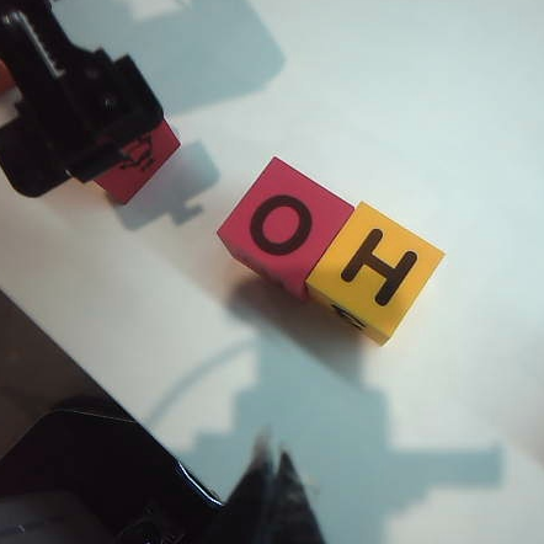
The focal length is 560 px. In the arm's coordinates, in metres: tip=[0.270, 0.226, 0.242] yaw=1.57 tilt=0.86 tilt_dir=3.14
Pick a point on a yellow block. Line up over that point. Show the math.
Yellow block: pixel (371, 276)
Going straight down, the gripper lands at: (312, 438)
Gap right in the image ≈ 0.027 m
Gap up in the image ≈ 0.075 m
Image right, in the arm's axes = (cos(yaw), sin(yaw)) = (cos(1.57), sin(1.57)) = (0.001, 1.000)
Image up, in the arm's axes = (-sin(yaw), cos(yaw)) = (-1.000, 0.001)
Move = gap right × image right + gap up × image up = 0.027 × (0.001, 1.000) + 0.075 × (-1.000, 0.001) = (-0.075, 0.027) m
Goal = tip + move = (0.270, 0.226) + (-0.075, 0.027) = (0.195, 0.253) m
Distance to move = √((-0.075)² + 0.027²) = 0.080 m
Lined up before moving (within 0.02 m)? 0.080 ≥ 0.02, so no
